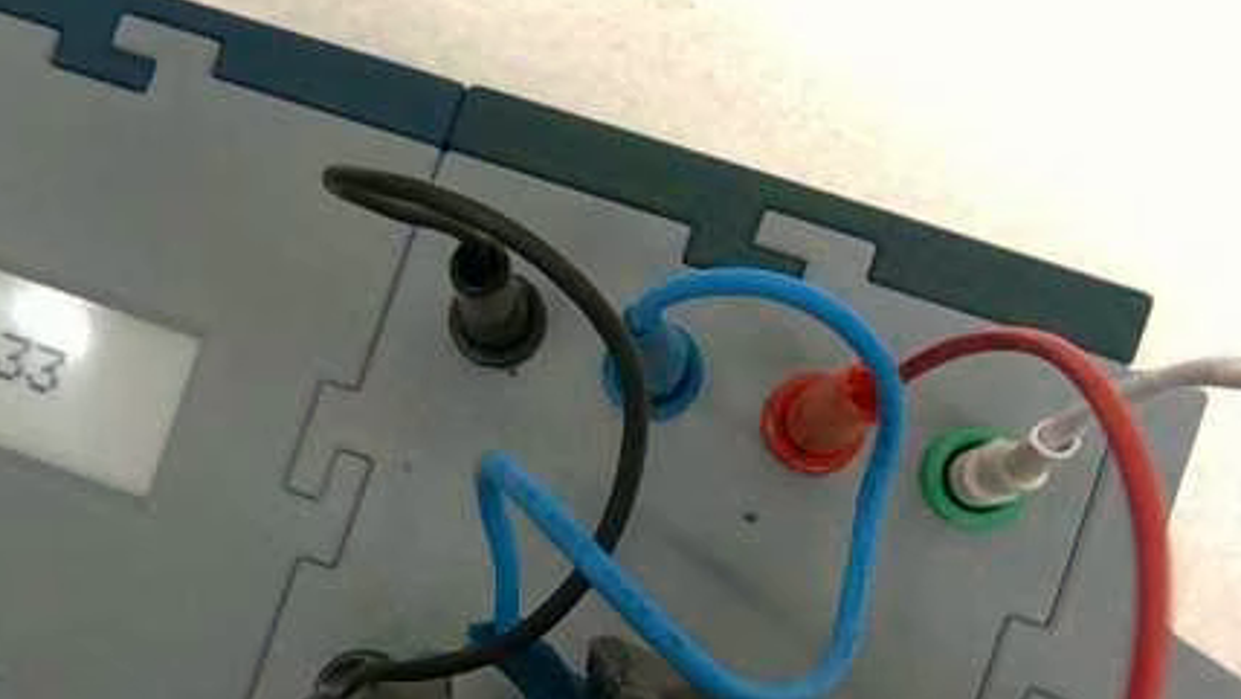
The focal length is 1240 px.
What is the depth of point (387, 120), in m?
0.183
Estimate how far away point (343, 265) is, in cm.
18.2
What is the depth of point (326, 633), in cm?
17.9
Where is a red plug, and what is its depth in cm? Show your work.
Location: (822, 407)
Opposite edges: (817, 372), (817, 474)
Span in pixels = 474 - 372 = 102 px
Physical span ≈ 1.4 cm
Distance = focal length * physical span / span in pixels = 1240 * 1.4 / 102 = 17.0 cm
